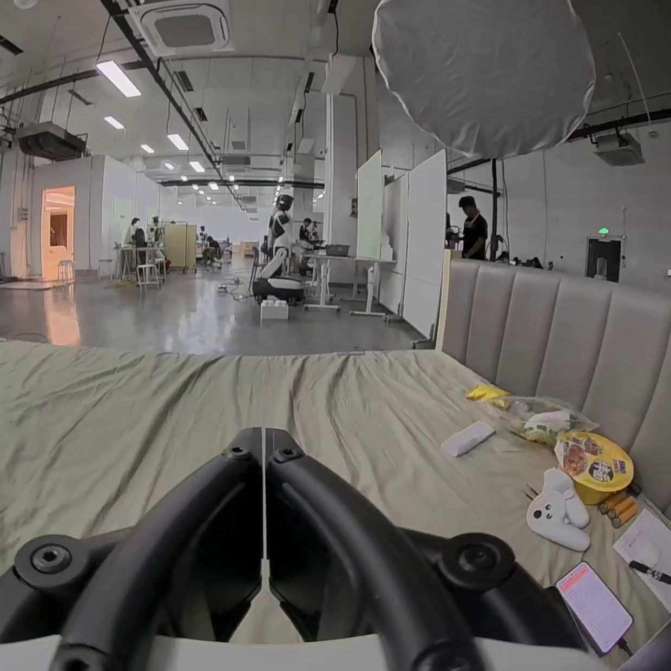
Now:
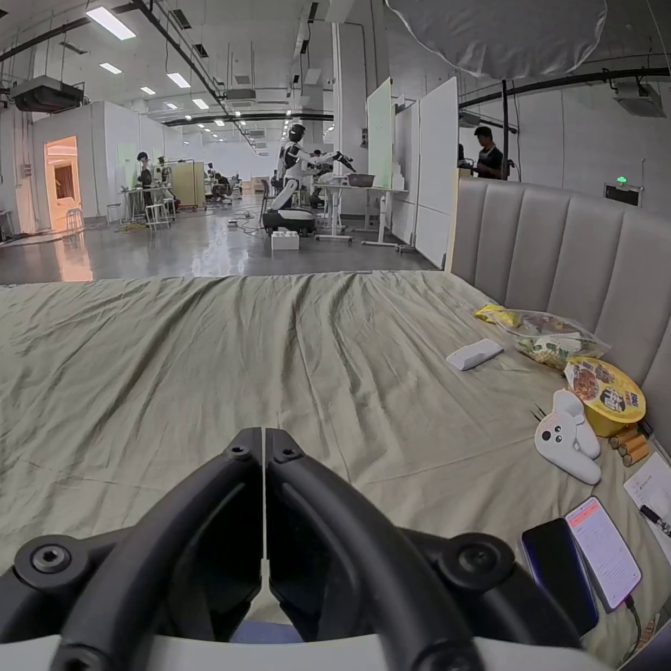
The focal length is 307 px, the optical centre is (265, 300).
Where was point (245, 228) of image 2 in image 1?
[235, 294]
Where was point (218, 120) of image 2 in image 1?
[212, 184]
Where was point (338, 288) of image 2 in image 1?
[333, 372]
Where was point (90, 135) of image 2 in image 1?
[88, 187]
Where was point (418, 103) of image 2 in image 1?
[407, 174]
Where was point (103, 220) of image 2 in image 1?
[93, 274]
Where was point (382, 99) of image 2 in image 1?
[372, 170]
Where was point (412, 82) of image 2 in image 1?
[400, 150]
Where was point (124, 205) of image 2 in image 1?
[115, 261]
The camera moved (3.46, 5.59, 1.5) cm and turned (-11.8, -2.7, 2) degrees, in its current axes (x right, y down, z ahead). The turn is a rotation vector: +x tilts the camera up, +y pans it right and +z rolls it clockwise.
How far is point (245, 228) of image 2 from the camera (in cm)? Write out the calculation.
Match in image 1: (235, 294)
Lens distortion: small
Corrected for the turn = (235, 294) rotated by (11.8, 2.7, -2) degrees = (248, 231)
Parallax in x = 248 − 245 = 3 px, too small to triangulate
Depth by eye ≈ 482.9 cm
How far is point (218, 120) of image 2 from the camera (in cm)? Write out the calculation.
Match in image 1: (212, 184)
Lens distortion: too large to triangulate
Depth by eye ≈ 641.4 cm
